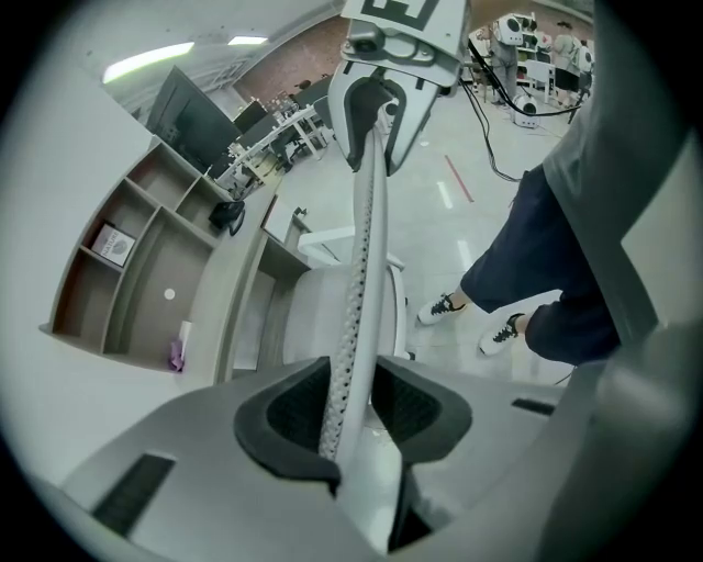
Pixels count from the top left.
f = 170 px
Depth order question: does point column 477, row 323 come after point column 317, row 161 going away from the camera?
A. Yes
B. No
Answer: B
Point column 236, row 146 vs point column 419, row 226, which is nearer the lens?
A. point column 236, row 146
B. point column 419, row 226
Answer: B
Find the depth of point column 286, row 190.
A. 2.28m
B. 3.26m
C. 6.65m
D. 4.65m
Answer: A
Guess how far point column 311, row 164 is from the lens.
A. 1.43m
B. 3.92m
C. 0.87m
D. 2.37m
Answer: D
